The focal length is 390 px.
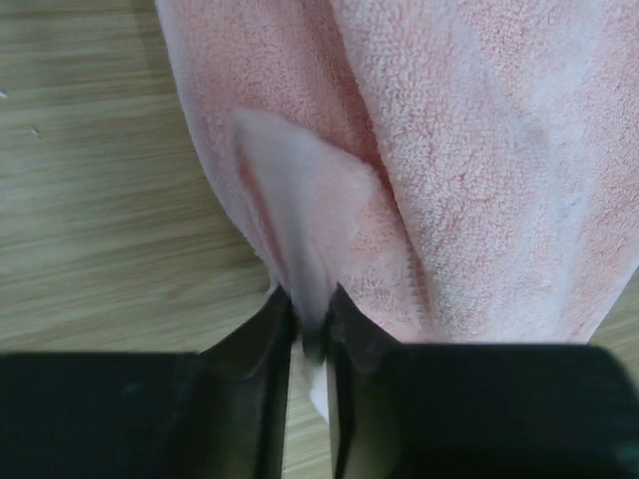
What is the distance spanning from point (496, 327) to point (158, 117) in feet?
0.530

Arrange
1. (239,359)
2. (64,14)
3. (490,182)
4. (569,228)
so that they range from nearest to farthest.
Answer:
1. (239,359)
2. (64,14)
3. (490,182)
4. (569,228)

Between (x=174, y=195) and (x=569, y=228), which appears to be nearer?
(x=174, y=195)

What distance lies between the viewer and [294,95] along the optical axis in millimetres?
122

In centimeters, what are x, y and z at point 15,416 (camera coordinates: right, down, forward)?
(-2.4, 1.4, 3.0)

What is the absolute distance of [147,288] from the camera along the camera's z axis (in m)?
0.136

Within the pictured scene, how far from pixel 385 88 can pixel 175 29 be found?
0.063 metres

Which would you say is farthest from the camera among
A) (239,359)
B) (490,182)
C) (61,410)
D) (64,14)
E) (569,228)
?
(569,228)

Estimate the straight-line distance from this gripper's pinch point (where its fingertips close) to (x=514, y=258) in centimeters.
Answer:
9.0

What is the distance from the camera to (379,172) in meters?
0.141

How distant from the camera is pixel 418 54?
4.81 inches

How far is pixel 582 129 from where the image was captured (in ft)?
0.539

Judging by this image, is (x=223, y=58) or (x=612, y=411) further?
(x=223, y=58)

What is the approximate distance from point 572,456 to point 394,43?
0.118m

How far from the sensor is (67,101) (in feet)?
0.349

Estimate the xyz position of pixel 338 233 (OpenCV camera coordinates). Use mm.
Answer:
(7, -3, 139)

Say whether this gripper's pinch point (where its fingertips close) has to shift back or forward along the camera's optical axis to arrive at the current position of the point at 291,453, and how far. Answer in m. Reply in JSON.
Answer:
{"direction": "forward", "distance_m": 0.047}

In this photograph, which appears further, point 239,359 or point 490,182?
point 490,182

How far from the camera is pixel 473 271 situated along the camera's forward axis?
0.527 feet

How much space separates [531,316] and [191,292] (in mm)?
157

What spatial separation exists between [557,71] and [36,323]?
0.681ft

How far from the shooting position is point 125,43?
0.345 ft

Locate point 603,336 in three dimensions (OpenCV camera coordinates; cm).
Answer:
(17.8, 6.0, 24.4)

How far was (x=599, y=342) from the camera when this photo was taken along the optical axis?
24.5 cm

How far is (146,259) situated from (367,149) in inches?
3.33

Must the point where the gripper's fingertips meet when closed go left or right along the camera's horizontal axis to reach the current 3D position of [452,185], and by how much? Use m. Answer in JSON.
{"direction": "right", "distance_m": 0.052}

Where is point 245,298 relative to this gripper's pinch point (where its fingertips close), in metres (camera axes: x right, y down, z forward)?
(-0.025, 0.004, 0.001)
